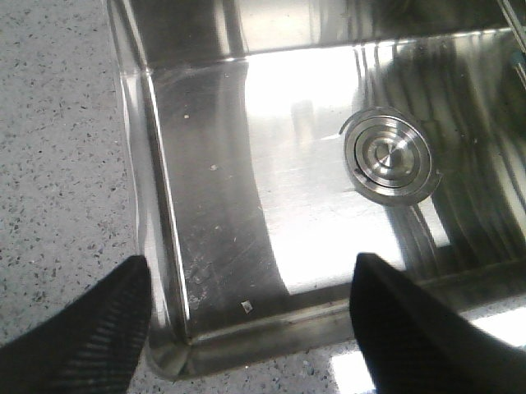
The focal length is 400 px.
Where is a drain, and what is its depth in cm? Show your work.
Position in the image: (388, 157)
Edges: (375, 107), (401, 203)
Span in the image = √((401 - 375)² + (203 - 107)²) = 99 px
Real span ≈ 13.1 cm
Distance = focal length · real span / span in the image = 400 · 13.1 / 99 = 52.9 cm
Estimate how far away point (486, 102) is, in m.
0.56
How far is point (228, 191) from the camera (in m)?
0.46
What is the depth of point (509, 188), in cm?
51.7
